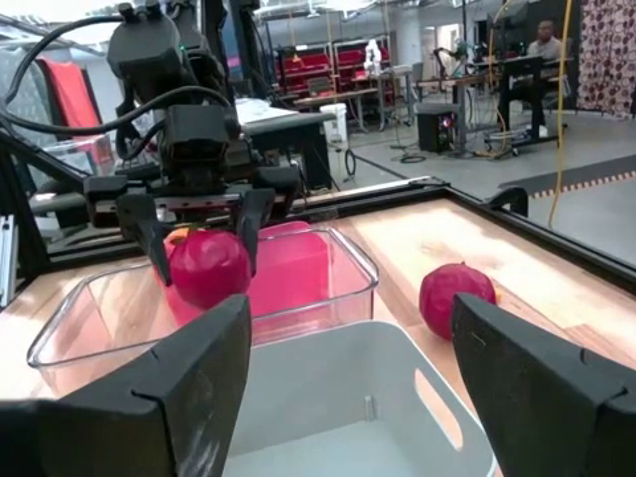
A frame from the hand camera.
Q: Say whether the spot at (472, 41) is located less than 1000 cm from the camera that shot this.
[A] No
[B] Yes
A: [B] Yes
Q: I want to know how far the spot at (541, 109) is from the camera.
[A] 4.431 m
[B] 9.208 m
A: [A] 4.431 m
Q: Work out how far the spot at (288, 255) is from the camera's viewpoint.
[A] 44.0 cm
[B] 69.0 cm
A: [A] 44.0 cm
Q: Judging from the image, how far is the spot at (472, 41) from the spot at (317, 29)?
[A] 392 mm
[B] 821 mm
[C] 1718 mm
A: [C] 1718 mm
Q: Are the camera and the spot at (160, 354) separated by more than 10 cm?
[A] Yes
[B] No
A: [B] No
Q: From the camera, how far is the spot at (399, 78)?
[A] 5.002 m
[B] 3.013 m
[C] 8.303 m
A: [A] 5.002 m
